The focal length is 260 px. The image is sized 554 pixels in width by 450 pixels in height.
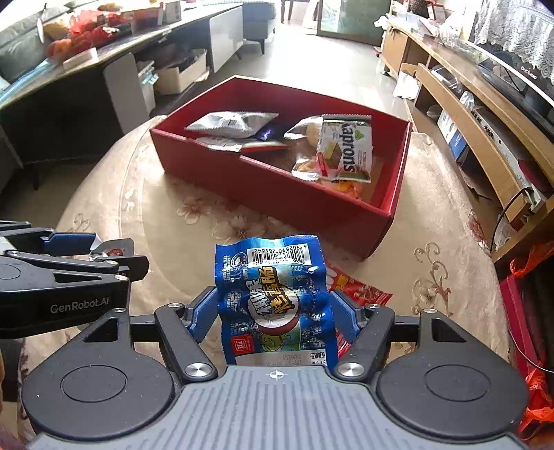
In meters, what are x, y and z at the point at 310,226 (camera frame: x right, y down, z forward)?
(0.033, -0.007, 0.257)

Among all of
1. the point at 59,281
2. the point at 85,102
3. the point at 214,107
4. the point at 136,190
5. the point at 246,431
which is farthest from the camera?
the point at 85,102

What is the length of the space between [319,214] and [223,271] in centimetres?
12.5

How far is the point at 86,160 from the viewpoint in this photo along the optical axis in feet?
1.881

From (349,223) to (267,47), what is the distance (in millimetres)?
1935

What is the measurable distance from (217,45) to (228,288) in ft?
3.888

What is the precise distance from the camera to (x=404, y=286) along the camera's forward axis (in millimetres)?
236

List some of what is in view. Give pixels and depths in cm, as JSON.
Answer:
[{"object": "blue pack", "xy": [274, 298], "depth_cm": 12.9}, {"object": "red wrapper", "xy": [360, 293], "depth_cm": 20.7}]

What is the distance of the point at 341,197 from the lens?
206mm

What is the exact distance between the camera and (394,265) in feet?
0.817

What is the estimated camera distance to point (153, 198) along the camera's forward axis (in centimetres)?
29.4

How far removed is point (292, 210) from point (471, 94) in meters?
0.603

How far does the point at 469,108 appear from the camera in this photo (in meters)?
0.448

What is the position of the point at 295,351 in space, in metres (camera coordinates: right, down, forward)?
(0.009, 0.059, 0.121)

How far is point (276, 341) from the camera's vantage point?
122 millimetres

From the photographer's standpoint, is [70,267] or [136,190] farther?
[136,190]

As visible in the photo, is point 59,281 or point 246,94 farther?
point 246,94

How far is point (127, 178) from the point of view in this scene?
0.316 meters
